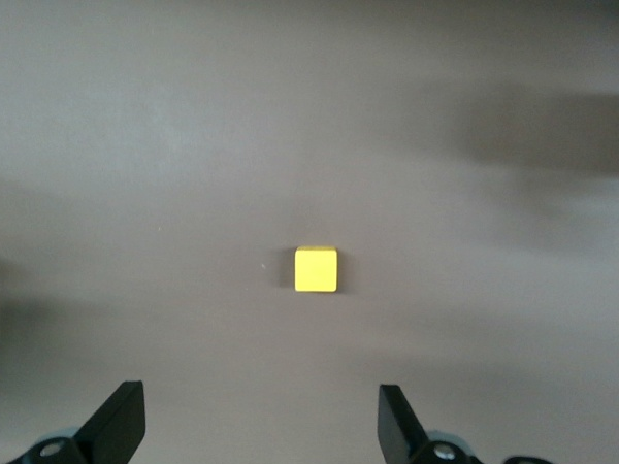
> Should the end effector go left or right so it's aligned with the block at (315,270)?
Right
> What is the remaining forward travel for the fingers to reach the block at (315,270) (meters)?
0.318 m
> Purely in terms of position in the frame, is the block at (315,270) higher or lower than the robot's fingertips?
Higher
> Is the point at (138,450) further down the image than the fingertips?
Yes
